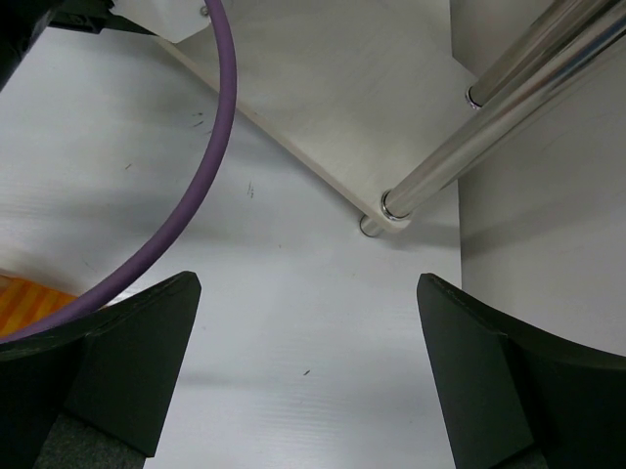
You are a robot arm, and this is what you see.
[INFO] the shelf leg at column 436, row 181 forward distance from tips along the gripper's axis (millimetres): 119
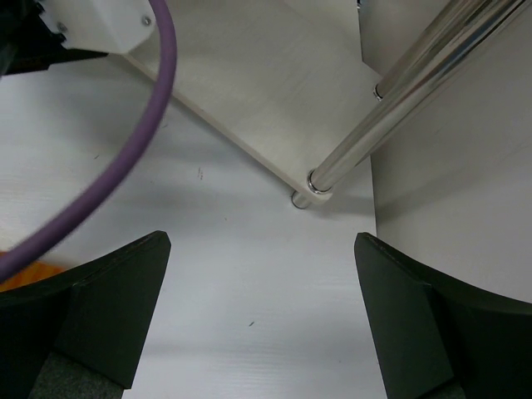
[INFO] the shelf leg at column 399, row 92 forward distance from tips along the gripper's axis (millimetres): 106
